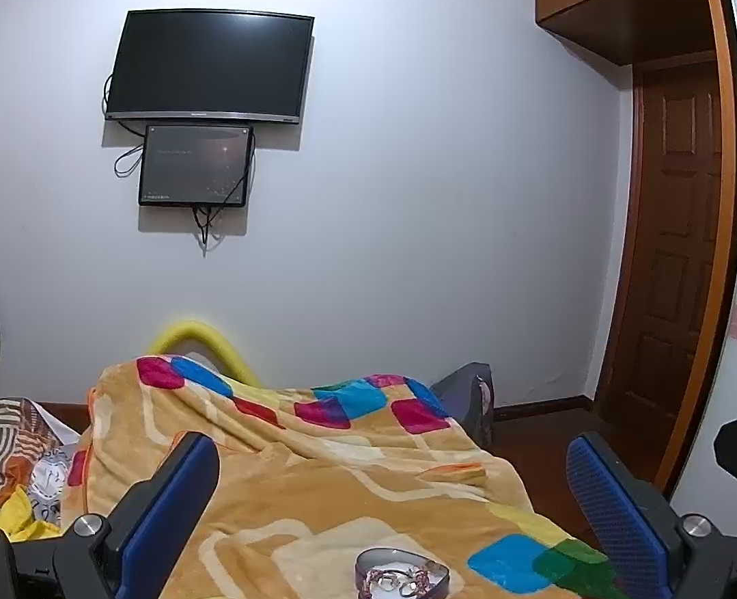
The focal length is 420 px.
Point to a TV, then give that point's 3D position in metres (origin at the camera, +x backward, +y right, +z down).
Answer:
(210,64), at (-1.254, -0.570, -0.835)

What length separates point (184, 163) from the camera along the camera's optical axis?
4.280 feet

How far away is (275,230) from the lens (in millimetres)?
1528

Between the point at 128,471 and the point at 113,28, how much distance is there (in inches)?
61.96

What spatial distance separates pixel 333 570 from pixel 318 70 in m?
1.583

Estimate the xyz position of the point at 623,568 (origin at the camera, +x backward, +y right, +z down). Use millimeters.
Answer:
(-72, 61, 64)

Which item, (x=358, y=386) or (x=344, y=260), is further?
(x=344, y=260)

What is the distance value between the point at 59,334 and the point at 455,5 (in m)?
2.157

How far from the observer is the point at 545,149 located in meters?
1.796

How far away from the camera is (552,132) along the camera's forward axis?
179.1 cm

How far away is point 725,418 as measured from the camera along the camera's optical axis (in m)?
0.871

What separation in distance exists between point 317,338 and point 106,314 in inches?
33.65

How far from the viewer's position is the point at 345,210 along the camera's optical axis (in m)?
1.591

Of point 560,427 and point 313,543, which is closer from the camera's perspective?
point 313,543

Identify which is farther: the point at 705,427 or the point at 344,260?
the point at 344,260

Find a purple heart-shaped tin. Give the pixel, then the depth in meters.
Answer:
(402,587), 0.359 meters

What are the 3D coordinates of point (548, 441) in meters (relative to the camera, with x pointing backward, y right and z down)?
(-1.849, 0.882, 0.694)

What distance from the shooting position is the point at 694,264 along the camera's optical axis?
152.0cm

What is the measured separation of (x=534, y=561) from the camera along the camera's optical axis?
0.406m
